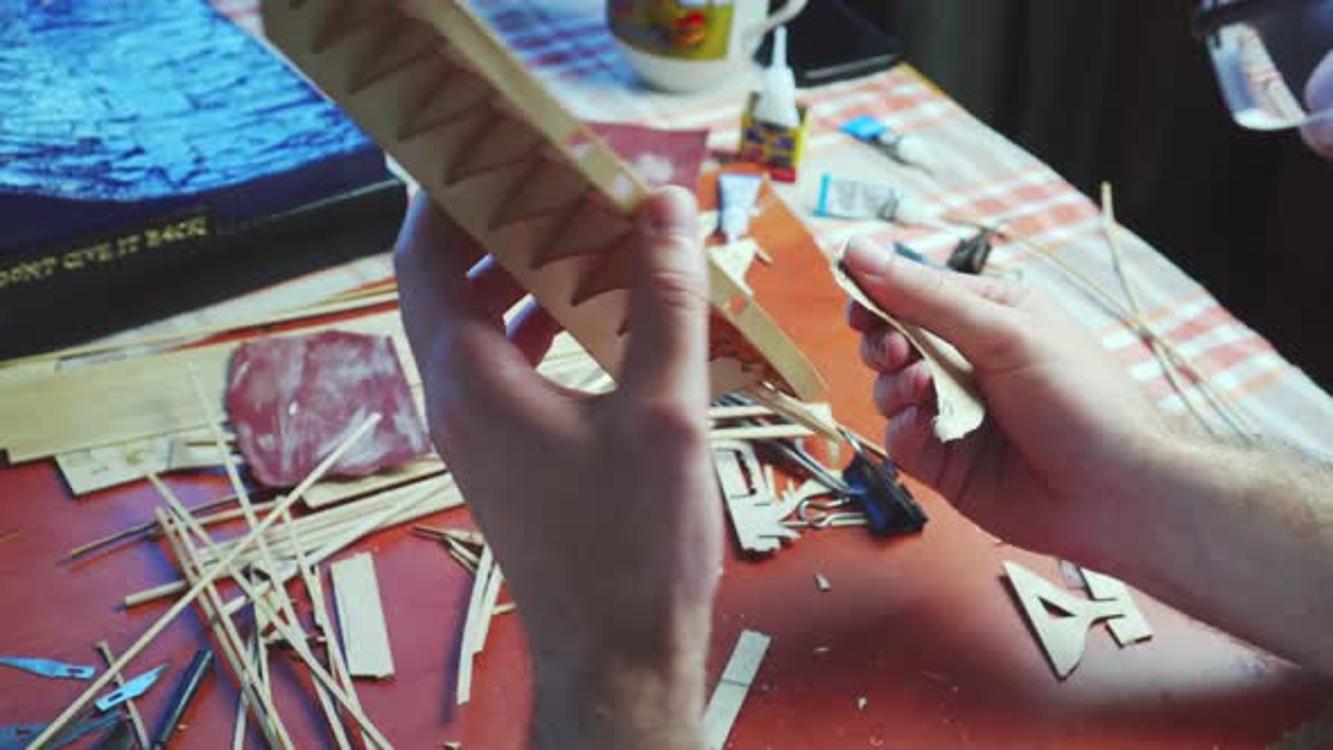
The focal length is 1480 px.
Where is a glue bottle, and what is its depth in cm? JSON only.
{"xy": [778, 89], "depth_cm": 95.5}
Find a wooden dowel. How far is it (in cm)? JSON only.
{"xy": [152, 527], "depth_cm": 72.5}
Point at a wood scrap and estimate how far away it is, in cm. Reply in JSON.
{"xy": [342, 529], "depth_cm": 73.0}
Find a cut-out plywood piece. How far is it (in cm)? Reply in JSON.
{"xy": [941, 364], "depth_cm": 70.9}
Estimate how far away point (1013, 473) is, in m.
0.745
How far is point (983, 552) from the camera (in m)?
0.746
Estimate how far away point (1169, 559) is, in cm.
70.7
